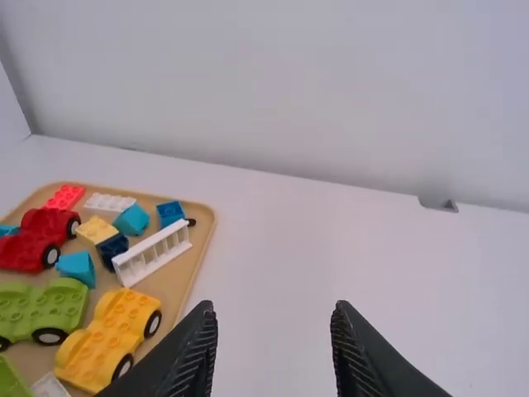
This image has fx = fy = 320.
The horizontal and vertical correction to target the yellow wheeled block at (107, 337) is 15.5 cm to the left and 17.5 cm down.
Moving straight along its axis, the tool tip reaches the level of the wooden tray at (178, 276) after 23.9 cm.
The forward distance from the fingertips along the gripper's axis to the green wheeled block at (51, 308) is 16.9 cm.
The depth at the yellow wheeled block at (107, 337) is 30.1 cm.
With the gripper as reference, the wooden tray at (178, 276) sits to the left.
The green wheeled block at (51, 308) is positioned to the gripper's left.
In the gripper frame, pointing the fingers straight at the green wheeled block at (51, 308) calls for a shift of 22.0 cm to the left and 16.3 cm down.
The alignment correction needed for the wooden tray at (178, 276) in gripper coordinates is 11.3 cm to the left and 18.0 cm down.
